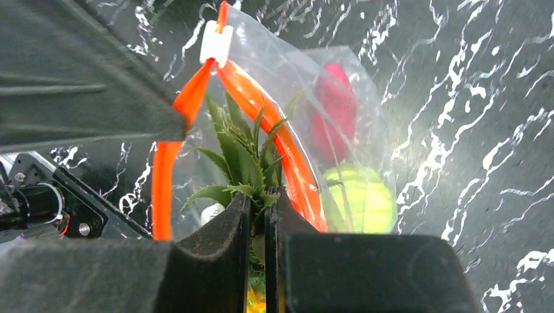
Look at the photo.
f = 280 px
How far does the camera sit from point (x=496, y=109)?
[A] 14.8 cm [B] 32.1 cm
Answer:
B
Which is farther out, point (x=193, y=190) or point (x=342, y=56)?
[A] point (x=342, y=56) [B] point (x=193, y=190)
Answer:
B
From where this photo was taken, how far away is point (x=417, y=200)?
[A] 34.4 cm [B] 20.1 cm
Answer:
A
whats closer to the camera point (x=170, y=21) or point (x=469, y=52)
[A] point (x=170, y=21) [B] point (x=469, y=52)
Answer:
B
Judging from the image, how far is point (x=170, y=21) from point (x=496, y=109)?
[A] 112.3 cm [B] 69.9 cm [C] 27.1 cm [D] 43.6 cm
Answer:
D
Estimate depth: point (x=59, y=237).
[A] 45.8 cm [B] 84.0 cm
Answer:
A
